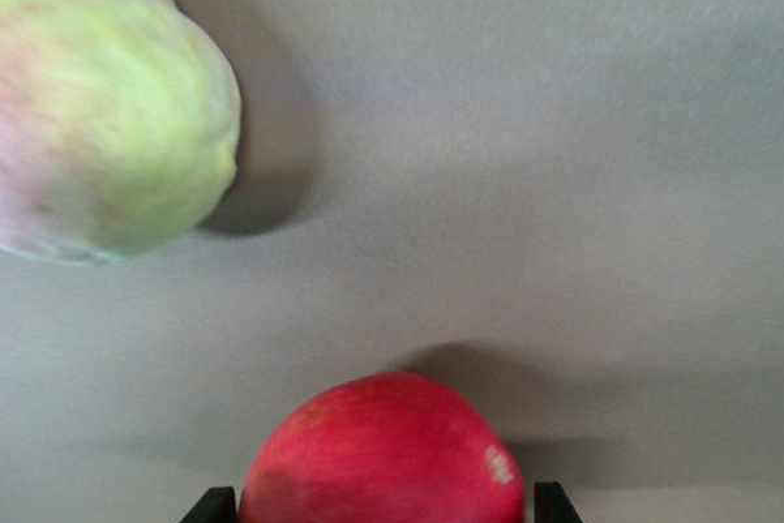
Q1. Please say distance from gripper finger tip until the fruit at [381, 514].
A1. 55 mm

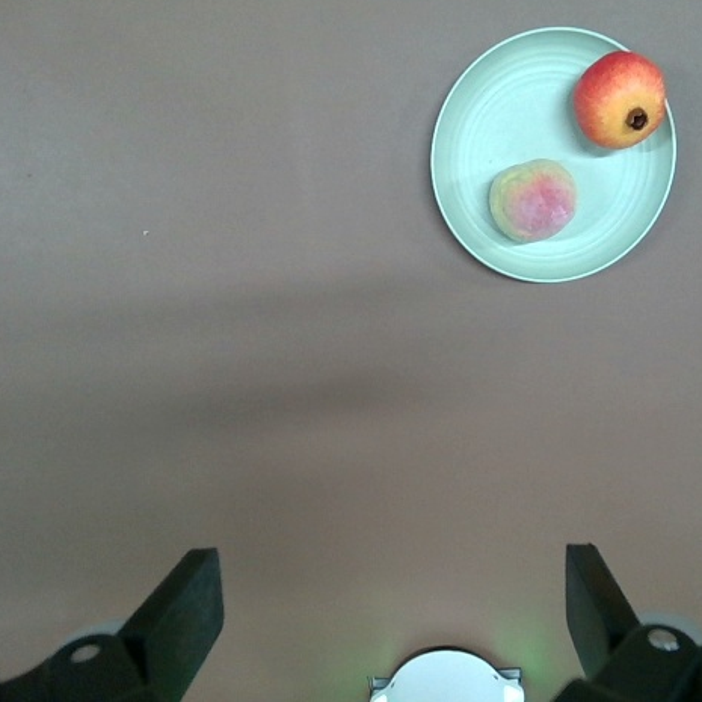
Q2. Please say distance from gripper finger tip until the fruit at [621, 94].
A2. 436 mm

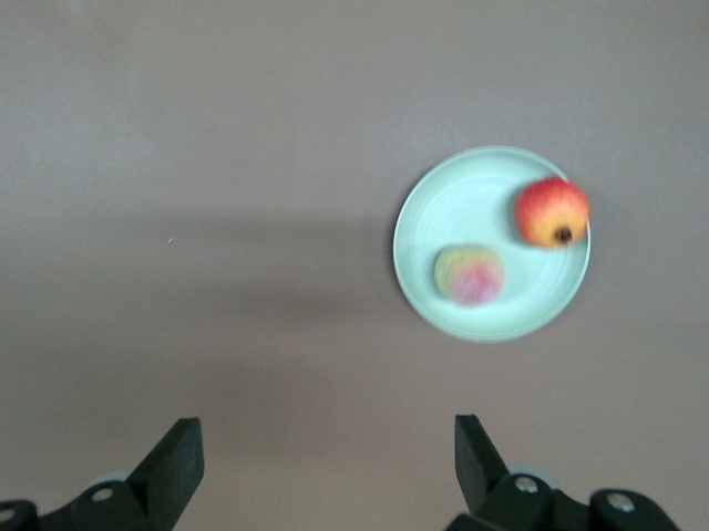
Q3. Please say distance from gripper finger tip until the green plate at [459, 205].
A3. 393 mm

